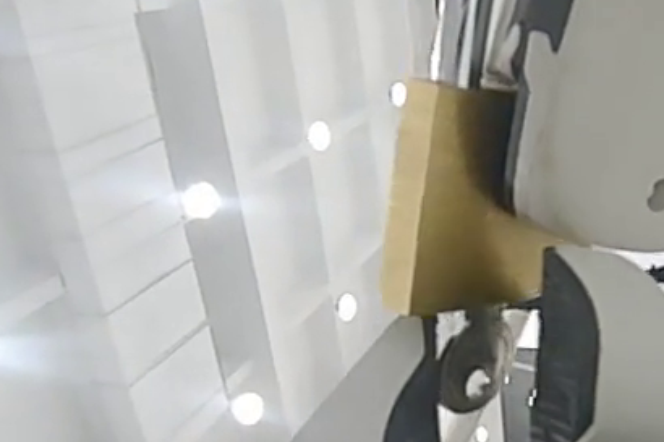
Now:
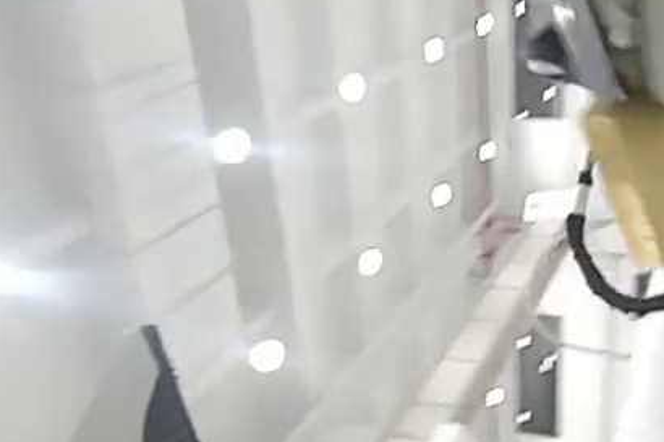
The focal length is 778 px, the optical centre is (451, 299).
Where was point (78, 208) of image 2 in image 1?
[47, 272]
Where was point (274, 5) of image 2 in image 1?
[236, 59]
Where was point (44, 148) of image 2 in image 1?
[11, 212]
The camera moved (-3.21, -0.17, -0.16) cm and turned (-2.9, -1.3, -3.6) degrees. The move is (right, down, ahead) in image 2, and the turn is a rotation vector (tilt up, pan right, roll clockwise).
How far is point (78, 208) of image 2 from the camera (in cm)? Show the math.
In image 1: (47, 272)
Lens distortion: too large to triangulate
Depth ≈ 349.8 cm
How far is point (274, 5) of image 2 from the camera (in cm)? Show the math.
In image 1: (236, 59)
Lens distortion: small
Corrected for the turn = (236, 59) rotated by (2.9, 1.3, 3.6) degrees = (268, 4)
Shift in x = 268 - 274 = -6 px, too small to triangulate
Depth ≈ 435.0 cm
